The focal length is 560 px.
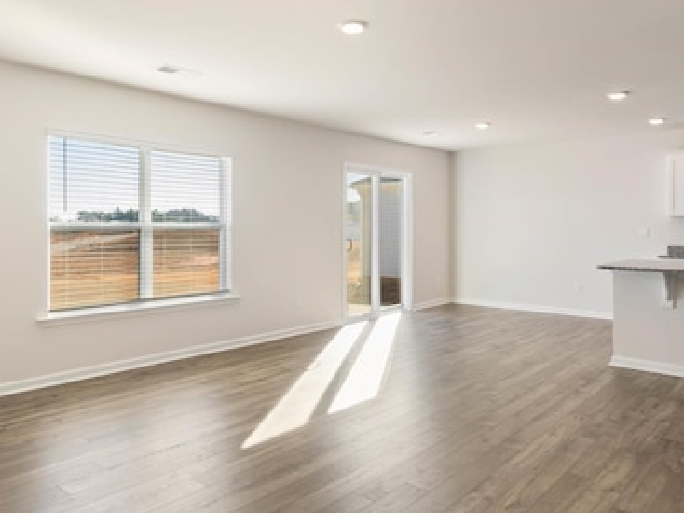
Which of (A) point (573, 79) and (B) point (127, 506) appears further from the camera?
(A) point (573, 79)

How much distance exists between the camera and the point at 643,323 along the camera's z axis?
521 centimetres

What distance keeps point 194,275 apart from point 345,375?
73.3 inches

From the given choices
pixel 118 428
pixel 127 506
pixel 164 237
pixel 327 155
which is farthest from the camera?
pixel 327 155

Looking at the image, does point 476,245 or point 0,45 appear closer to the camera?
point 0,45

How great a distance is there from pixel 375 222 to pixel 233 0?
16.7ft

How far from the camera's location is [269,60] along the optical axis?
13.3 feet

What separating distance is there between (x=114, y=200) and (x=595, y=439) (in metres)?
4.13

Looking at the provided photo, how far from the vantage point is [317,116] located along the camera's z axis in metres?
6.13

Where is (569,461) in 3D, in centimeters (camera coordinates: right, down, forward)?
(124, 112, 318)

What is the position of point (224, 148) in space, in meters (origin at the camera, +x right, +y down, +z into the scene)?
(-1.22, -1.13, 5.66)

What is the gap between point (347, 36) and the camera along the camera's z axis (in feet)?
11.8

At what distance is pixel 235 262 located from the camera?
230 inches

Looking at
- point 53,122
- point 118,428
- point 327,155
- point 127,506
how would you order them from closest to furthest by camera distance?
point 127,506 < point 118,428 < point 53,122 < point 327,155

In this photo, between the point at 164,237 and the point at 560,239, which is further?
the point at 560,239

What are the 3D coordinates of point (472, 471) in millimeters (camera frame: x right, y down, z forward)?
(682, 1124, 3045)

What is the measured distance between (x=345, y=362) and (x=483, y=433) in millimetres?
1927

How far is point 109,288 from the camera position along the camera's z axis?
491 cm

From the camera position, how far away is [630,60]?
166 inches

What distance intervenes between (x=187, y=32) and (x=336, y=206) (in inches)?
147

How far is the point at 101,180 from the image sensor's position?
476cm

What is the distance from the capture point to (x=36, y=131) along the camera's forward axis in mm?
4260

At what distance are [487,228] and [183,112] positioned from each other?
537 centimetres
